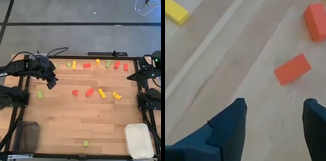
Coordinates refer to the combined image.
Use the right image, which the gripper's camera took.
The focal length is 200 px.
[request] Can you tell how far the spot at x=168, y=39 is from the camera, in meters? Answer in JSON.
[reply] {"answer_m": 0.333}
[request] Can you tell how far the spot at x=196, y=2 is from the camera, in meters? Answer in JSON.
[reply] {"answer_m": 0.356}
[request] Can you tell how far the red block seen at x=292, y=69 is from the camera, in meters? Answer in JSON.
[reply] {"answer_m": 0.321}
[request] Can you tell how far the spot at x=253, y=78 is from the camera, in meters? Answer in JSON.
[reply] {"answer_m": 0.331}
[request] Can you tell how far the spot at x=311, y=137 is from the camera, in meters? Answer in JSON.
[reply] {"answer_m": 0.089}
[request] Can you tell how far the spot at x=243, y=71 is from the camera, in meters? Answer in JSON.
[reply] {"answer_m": 0.333}
